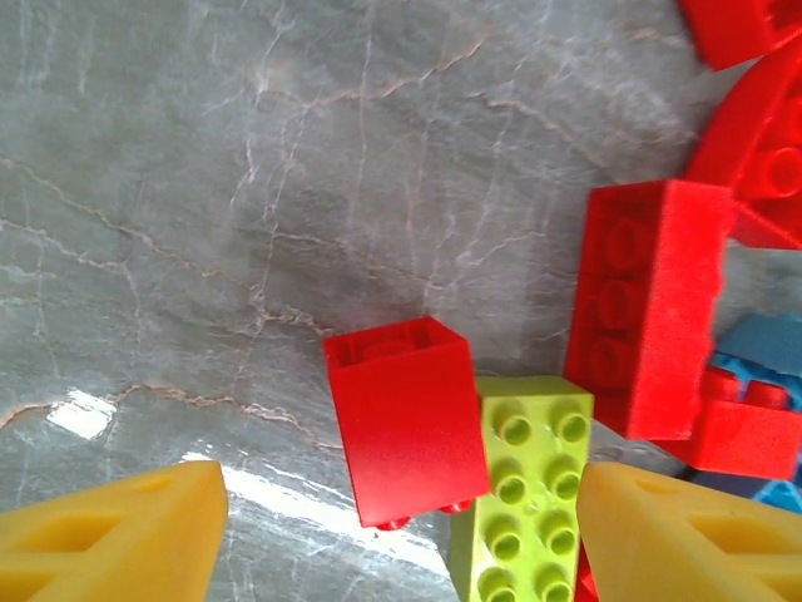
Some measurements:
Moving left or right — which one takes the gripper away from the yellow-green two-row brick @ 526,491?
Left.
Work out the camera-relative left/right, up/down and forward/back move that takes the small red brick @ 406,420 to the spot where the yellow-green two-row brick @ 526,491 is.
32 mm to the right, then 23 mm down, then 20 mm forward.
